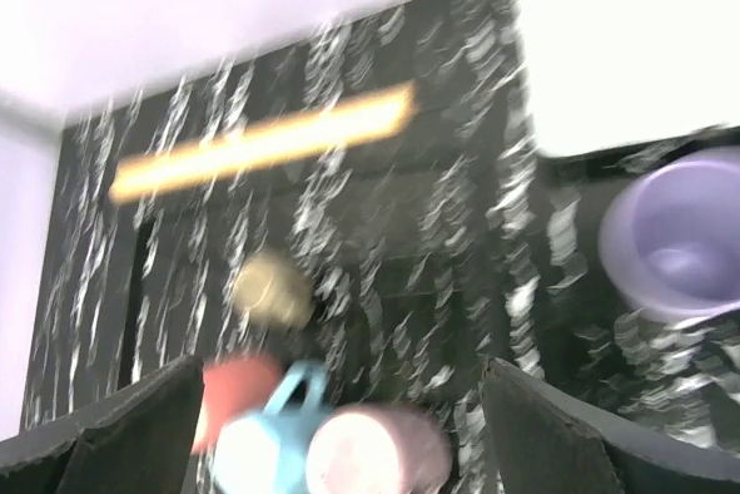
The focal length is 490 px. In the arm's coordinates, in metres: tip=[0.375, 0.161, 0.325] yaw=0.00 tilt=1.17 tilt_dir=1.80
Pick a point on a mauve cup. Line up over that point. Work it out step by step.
Mauve cup: at (380, 458)
Where the gripper would land: (516, 407)
Offset right in the picture ≈ -0.077 m
Offset up in the picture ≈ -0.037 m
Picture right, in the arm's axes = (cos(yaw), sin(yaw)) = (cos(0.00), sin(0.00)) = (1.000, 0.000)
Picture up, in the arm's axes = (-sin(yaw), cos(yaw)) = (0.000, 1.000)
Move = offset right * picture right + offset up * picture up = -0.077 * (1.000, 0.000) + (-0.037) * (0.000, 1.000) = (-0.077, -0.037) m
Target = tip + move = (0.375, 0.161) + (-0.077, -0.037) = (0.298, 0.124) m
Length of the move = sqrt((-0.077)^2 + (-0.037)^2) = 0.085 m
Lined up before moving (within 0.02 m)? 0.085 >= 0.02, so no
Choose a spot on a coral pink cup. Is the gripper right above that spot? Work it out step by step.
Coral pink cup: at (241, 383)
Where the gripper would land: (516, 407)
Offset right in the picture ≈ -0.225 m
Offset up in the picture ≈ 0.024 m
Picture right, in the arm's axes = (cos(yaw), sin(yaw)) = (cos(0.00), sin(0.00)) = (1.000, 0.000)
Picture up, in the arm's axes = (-sin(yaw), cos(yaw)) = (0.000, 1.000)
Move = offset right * picture right + offset up * picture up = -0.225 * (1.000, 0.000) + 0.024 * (0.000, 1.000) = (-0.225, 0.024) m
Target = tip + move = (0.375, 0.161) + (-0.225, 0.024) = (0.150, 0.185) m
Length of the move = sqrt((-0.225)^2 + 0.024^2) = 0.226 m
Lined up (within 0.02 m)? 0.226 >= 0.02, so no
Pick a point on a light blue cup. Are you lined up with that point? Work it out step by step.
Light blue cup: at (262, 445)
Where the gripper would land: (516, 407)
Offset right in the picture ≈ -0.163 m
Offset up in the picture ≈ -0.029 m
Picture right, in the arm's axes = (cos(yaw), sin(yaw)) = (cos(0.00), sin(0.00)) = (1.000, 0.000)
Picture up, in the arm's axes = (-sin(yaw), cos(yaw)) = (0.000, 1.000)
Move = offset right * picture right + offset up * picture up = -0.163 * (1.000, 0.000) + (-0.029) * (0.000, 1.000) = (-0.163, -0.029) m
Target = tip + move = (0.375, 0.161) + (-0.163, -0.029) = (0.212, 0.132) m
Length of the move = sqrt((-0.163)^2 + (-0.029)^2) = 0.166 m
Lined up (within 0.02 m)? 0.166 >= 0.02, so no
